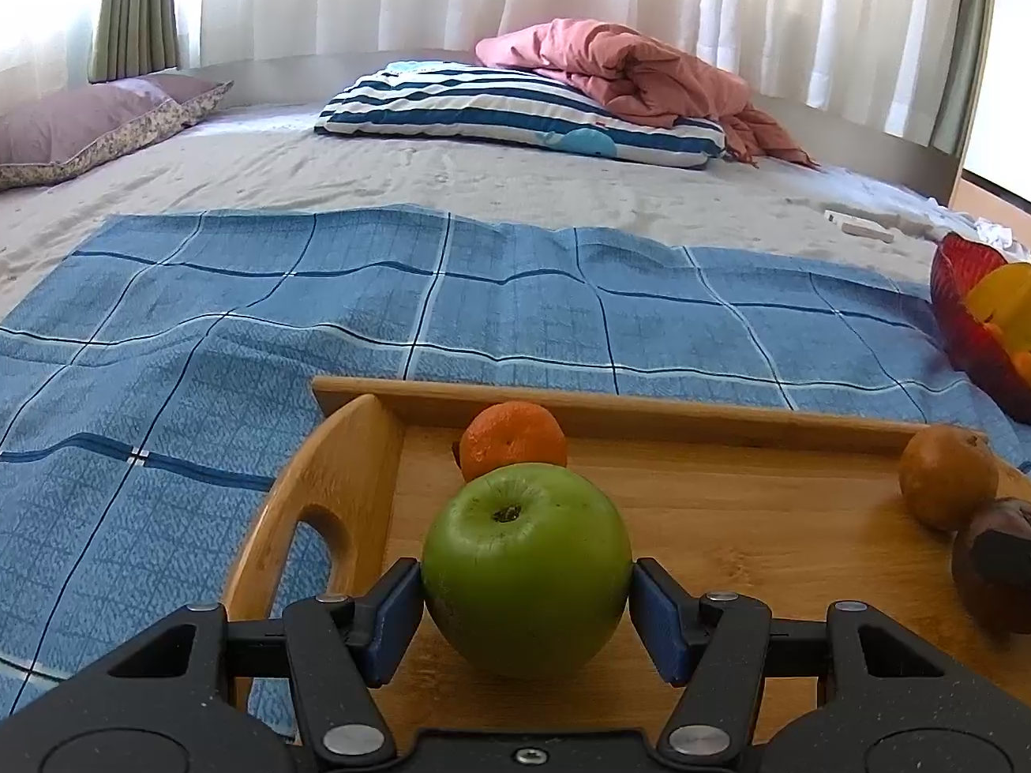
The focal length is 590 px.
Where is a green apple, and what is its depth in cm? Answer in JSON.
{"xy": [526, 565], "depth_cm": 12.5}
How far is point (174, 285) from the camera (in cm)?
33.2
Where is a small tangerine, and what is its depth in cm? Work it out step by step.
Pixel: (514, 439)
Edge pixels: (457, 446), (561, 430)
Span in pixels = √((561 − 457)² + (446 − 430)²) = 105 px
Real span ≈ 3.9 cm
Distance = focal length × real span / span in pixels = 590 × 3.9 / 105 = 21.9 cm
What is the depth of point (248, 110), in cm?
116.5
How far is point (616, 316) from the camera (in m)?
0.36
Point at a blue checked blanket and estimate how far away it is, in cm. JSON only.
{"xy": [139, 372], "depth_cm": 24.1}
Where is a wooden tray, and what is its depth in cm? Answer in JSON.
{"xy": [755, 498], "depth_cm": 24.1}
